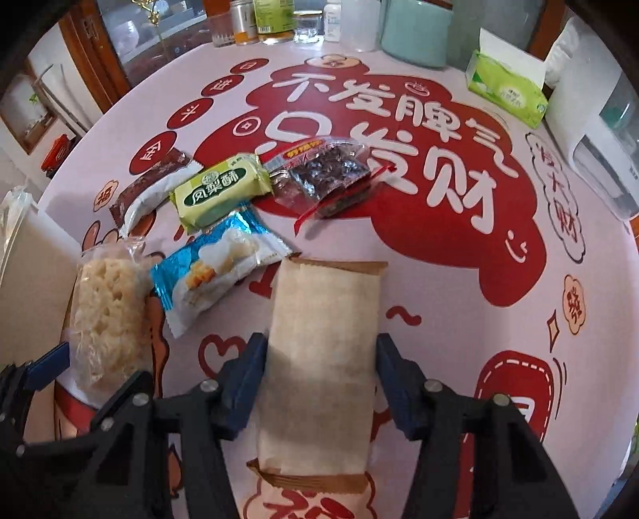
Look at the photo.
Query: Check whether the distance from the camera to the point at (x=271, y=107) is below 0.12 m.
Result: no
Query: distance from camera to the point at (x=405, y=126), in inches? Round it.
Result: 8 in.
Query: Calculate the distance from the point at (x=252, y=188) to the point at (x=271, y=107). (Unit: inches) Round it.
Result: My estimate is 5 in.
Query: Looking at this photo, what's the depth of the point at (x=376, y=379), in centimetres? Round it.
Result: It's 11 cm away.
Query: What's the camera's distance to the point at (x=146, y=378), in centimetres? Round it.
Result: 10 cm.
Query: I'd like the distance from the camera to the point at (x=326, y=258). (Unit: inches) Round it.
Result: Its depth is about 6 in.
